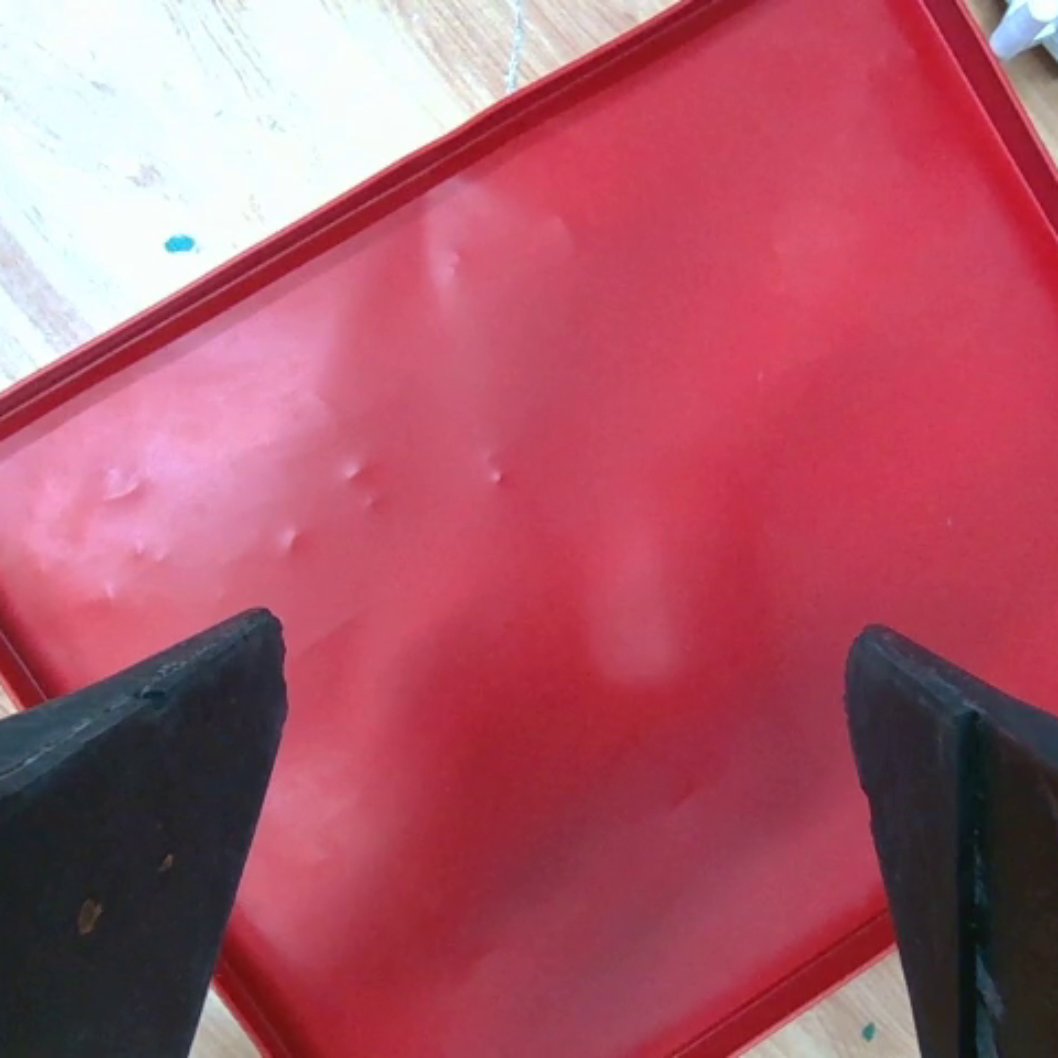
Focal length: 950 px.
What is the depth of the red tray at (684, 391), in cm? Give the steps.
True span ≈ 20.4 cm
Edge pixels: (379, 177), (845, 977)
Apparent span = √((845 - 379)² + (977 - 177)²) = 926 px
Distance = focal length × true span / apparent span = 950 × 20.4 / 926 = 20.9 cm
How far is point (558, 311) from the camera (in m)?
0.207
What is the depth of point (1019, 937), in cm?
8.6
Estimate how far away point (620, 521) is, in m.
0.209
